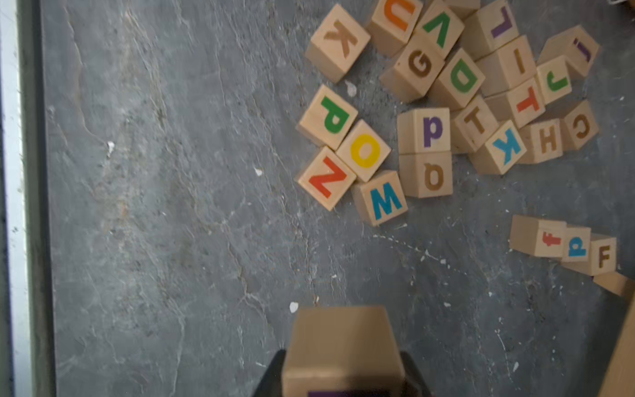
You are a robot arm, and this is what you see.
Operator: closer one? the spot at pixel (134, 284) / the spot at pixel (462, 231)
Robot: the spot at pixel (134, 284)
Operator: What is the distance between the camera and the spot at pixel (45, 389)?
Robot: 21.7 cm
Operator: Tell me how far into the scene the spot at pixel (351, 286) sits, measured from the camera.
Robot: 24.3 cm
Operator: Estimate how far from the lens the spot at pixel (187, 42) is.
Robot: 21.1 cm
